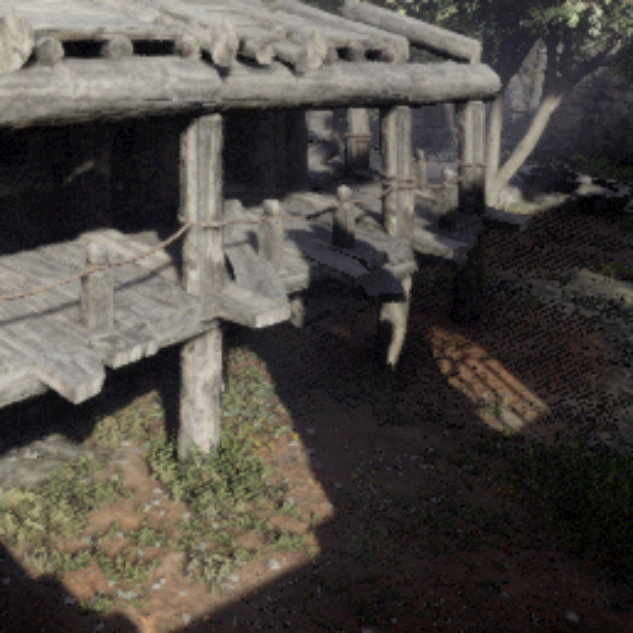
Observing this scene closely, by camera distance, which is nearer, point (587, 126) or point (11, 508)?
point (11, 508)

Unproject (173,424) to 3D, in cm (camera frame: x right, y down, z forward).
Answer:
(-178, 128, 969)

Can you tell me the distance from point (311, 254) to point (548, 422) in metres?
3.71

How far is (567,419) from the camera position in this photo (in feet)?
35.6

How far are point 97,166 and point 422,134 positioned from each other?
2609cm

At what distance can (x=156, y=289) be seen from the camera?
7.85m

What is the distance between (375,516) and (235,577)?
1.76m

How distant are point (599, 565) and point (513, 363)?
14.9 feet

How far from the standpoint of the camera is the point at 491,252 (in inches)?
716

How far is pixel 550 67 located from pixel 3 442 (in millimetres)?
15403

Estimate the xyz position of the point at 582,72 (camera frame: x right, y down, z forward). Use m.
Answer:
(6.12, -5.80, 19.00)

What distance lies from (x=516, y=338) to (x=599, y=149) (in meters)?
20.6

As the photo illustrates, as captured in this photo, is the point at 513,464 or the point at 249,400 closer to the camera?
the point at 513,464

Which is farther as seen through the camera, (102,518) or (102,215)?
(102,215)

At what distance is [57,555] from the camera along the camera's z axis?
6995mm

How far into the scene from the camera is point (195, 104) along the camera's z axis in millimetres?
7059

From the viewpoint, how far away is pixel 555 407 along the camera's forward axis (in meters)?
11.1

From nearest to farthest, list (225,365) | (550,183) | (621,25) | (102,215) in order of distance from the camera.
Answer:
(102,215), (225,365), (621,25), (550,183)

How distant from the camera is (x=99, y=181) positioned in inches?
343

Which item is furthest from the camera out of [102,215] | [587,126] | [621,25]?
[587,126]

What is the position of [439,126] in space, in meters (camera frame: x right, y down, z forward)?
(5.02, -8.08, 33.42)

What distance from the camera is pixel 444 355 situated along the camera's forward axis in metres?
12.5

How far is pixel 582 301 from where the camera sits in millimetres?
15210
